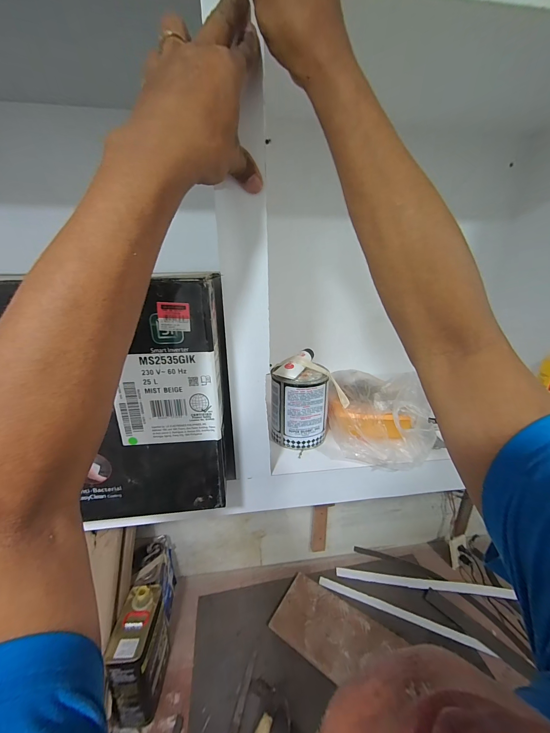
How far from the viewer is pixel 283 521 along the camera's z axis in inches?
38.62

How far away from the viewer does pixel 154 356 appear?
0.28 metres

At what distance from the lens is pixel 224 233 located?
30.0 centimetres

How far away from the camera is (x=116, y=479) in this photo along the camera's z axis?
33.0 cm

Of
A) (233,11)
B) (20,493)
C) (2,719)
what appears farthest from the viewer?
(233,11)

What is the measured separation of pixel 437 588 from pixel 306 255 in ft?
3.88

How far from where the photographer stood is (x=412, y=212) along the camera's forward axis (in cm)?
21.0

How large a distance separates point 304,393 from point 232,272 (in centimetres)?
22.5

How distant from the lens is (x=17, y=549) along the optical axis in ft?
0.46

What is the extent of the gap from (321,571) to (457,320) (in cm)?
115.7

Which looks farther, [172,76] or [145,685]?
[145,685]

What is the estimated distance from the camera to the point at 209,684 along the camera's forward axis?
75.2 cm

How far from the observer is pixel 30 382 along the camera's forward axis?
0.486 ft

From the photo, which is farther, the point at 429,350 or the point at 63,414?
the point at 429,350

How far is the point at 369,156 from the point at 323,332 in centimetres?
53.1

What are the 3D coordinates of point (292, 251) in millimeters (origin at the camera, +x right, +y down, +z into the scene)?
(46, -294, 694)

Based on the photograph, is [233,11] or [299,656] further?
[299,656]

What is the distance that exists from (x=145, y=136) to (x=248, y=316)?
0.616 ft

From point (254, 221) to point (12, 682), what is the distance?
0.36 meters

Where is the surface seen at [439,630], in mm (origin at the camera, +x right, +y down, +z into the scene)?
(491, 789, 809)

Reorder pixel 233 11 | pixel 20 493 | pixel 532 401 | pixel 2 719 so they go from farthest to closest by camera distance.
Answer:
pixel 233 11 > pixel 532 401 > pixel 20 493 > pixel 2 719

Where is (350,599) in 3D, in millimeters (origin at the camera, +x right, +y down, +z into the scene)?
(259, 801, 934)

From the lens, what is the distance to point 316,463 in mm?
455
